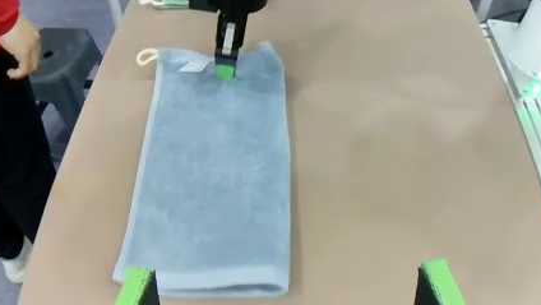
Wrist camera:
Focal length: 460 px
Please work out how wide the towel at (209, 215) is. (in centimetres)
Around 17.8 cm across.

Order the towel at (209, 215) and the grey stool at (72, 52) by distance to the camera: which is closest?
The towel is closest.

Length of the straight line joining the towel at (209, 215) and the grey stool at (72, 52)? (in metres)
Around 1.098 m, point to point.

